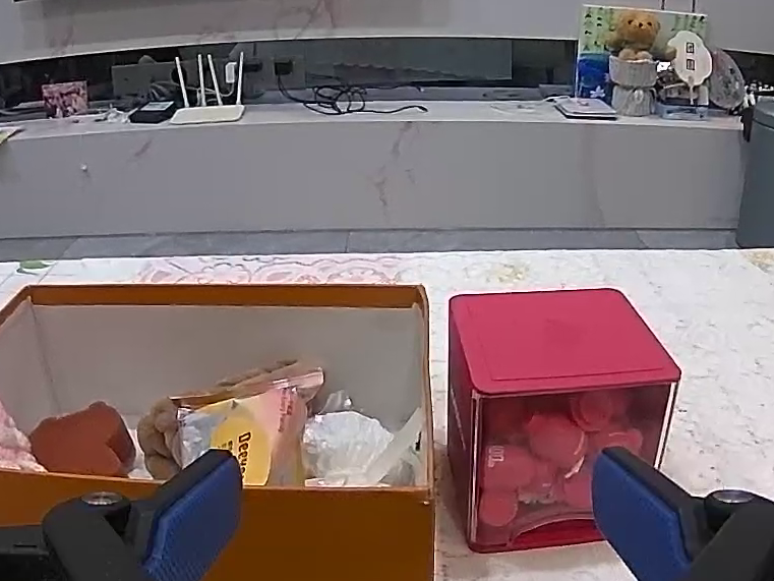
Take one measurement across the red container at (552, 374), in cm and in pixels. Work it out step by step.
True size ≈ 16.3 cm
Edges: (560, 291), (569, 545)
Size in the image = √((569 - 560)² + (545 - 291)²) = 254 px
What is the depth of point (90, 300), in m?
0.517
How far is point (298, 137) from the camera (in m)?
1.962
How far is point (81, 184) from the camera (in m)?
1.999
